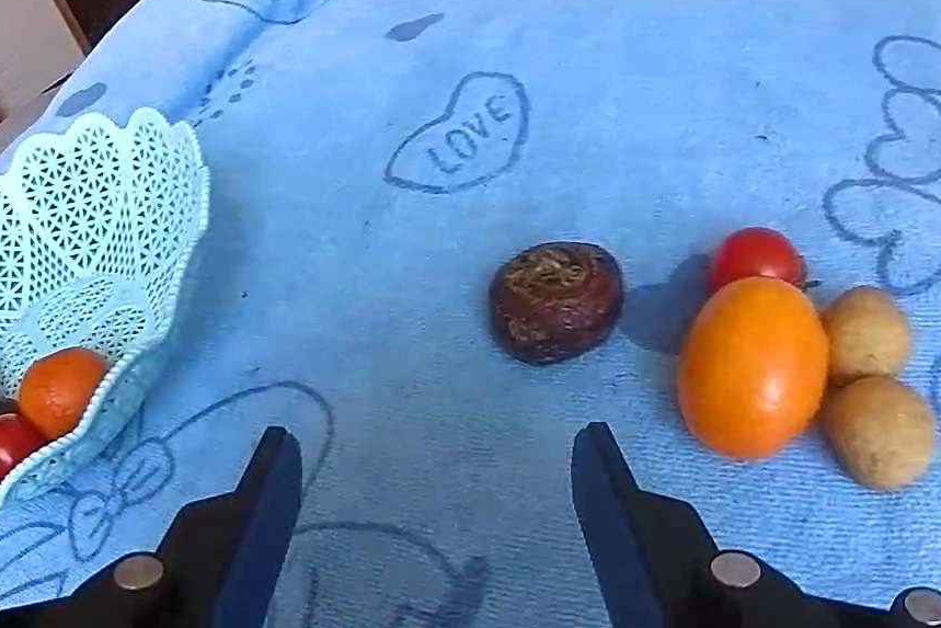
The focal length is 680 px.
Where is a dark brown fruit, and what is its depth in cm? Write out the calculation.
Position in the image: (555, 303)
Endpoints: (490, 312), (623, 292)
Span in pixels = √((623 − 490)² + (312 − 292)²) = 134 px
True span ≈ 3.8 cm
Depth = focal length × true span / span in pixels = 680 × 3.8 / 134 = 19.3 cm
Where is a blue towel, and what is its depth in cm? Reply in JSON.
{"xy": [663, 40], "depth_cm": 28.6}
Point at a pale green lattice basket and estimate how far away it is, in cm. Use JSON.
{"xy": [82, 193], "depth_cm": 30.7}
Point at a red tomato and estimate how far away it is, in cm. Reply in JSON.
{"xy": [756, 255], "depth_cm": 16.8}
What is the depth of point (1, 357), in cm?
27.4
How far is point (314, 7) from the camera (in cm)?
44.8
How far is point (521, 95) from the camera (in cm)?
29.0
